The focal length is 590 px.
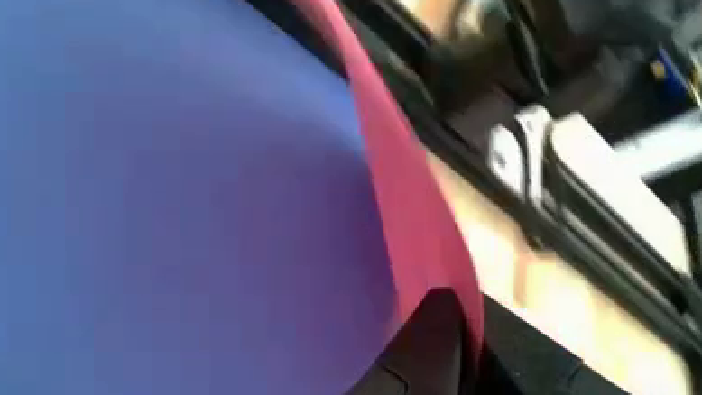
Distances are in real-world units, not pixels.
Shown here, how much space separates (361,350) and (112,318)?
0.381 feet

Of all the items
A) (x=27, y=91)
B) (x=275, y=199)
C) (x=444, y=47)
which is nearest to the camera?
(x=27, y=91)

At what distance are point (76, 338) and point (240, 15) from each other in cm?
17.9

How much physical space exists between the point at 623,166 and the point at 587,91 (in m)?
0.321

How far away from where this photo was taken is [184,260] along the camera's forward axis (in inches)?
9.50

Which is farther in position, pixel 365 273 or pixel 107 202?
pixel 365 273

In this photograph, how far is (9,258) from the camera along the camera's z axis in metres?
0.202

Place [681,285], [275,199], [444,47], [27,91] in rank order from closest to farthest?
[27,91]
[275,199]
[444,47]
[681,285]

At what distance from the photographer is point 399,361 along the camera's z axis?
0.073m

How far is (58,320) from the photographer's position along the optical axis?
8.06 inches

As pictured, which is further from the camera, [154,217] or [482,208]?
[482,208]

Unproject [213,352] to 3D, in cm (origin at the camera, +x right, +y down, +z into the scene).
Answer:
(-5.3, 6.1, 23.5)

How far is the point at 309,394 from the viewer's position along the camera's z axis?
10.06 inches

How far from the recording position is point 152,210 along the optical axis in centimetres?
24.1

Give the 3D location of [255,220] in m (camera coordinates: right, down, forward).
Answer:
(-0.042, 0.011, 0.270)

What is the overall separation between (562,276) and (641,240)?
0.132 m

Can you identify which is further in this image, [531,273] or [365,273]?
[531,273]

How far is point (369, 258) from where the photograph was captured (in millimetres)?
308

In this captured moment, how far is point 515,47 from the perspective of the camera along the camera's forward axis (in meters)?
0.326

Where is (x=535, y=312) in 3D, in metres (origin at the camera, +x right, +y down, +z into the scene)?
(0.127, 0.080, 0.392)

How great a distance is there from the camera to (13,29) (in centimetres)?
23.1

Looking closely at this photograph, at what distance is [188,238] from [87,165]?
0.152ft

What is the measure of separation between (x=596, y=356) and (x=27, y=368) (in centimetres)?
37.6
